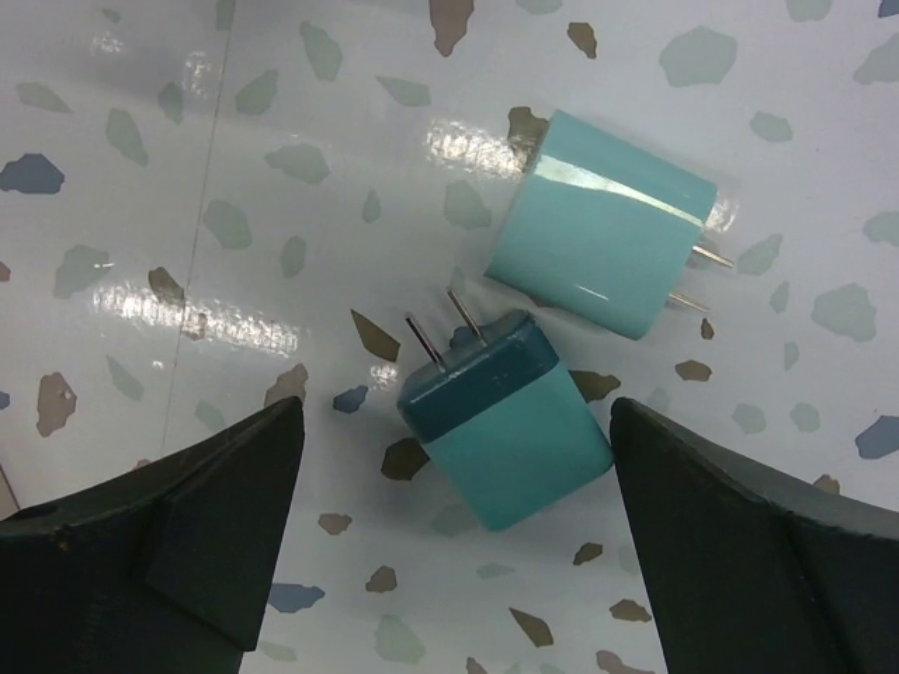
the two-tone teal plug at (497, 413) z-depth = 13.5cm.
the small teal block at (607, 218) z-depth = 12.5cm.
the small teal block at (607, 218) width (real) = 4.1cm.
